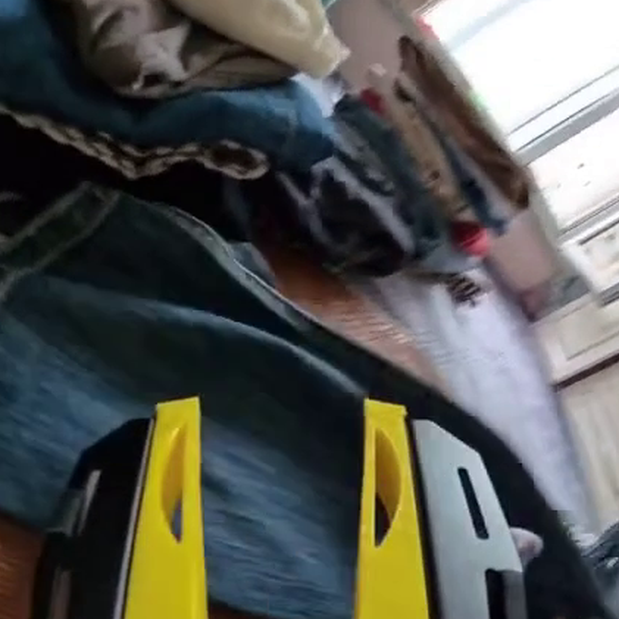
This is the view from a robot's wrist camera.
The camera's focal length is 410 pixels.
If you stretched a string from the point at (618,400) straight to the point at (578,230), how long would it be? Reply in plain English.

That's roughly 1.51 m.

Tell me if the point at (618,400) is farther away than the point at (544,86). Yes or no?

no

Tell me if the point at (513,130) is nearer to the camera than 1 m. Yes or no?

no

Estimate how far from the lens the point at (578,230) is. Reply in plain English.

The point at (578,230) sits about 3.08 m away.

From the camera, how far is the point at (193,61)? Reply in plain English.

Its depth is about 0.26 m.

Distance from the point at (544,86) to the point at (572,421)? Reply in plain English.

About 2.38 m.

